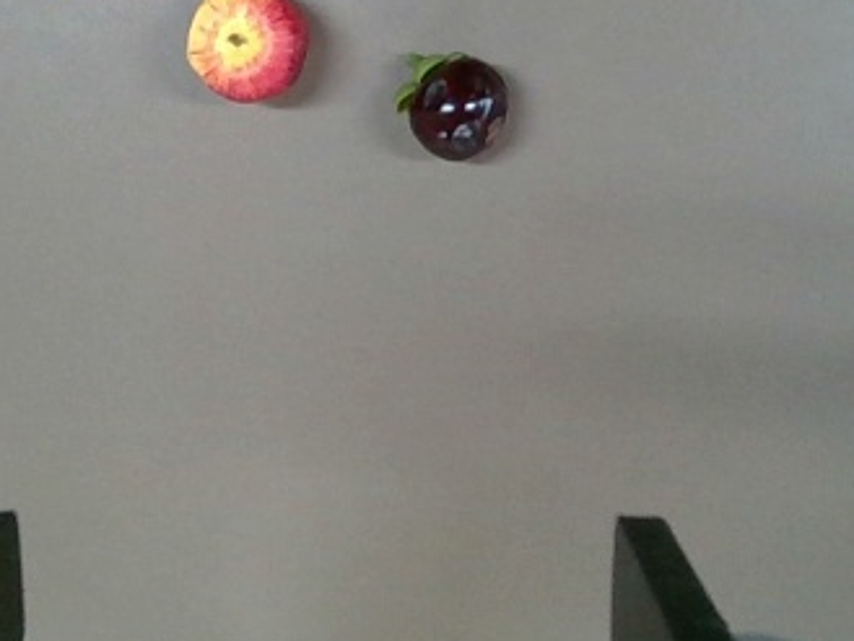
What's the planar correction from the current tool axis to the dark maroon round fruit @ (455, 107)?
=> right 5.3 centimetres, up 7.1 centimetres
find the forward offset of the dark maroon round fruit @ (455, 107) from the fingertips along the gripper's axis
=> about 42.1 centimetres
